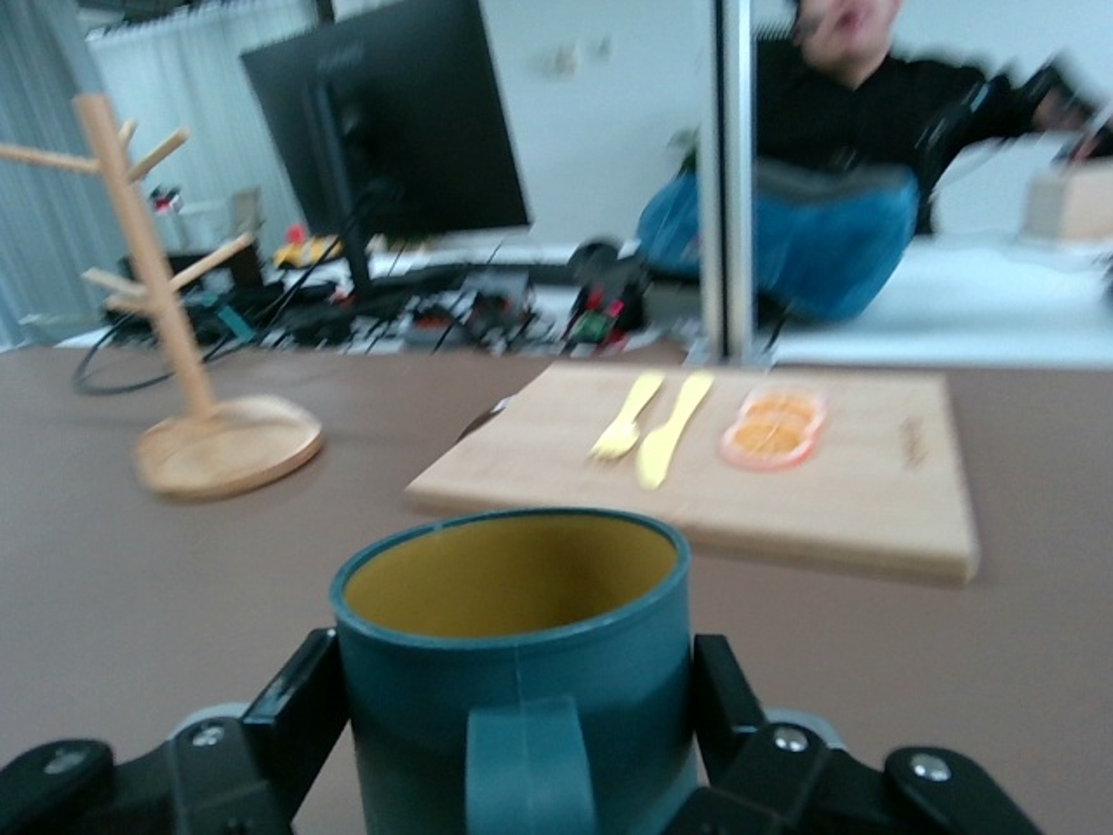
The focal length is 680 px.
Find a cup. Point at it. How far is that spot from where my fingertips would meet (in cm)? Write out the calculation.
Where the fingertips would meet: pixel (519, 679), depth ≈ 16.4 cm
Cup: pixel (515, 642), depth ≈ 11.2 cm
Forward = object depth - fingertip depth = 11.2 - 16.4 = -5.2 cm
Right of the fingertips ≈ 0.3 cm
Down from the fingertips ≈ -2.6 cm
Straight-line distance = √(forward² + right² + down²) = √((-5.2)² + 0.3² + (-2.6)²) = 5.8 cm
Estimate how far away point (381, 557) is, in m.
0.158
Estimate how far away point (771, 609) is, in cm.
32.1
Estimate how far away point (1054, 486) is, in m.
0.388
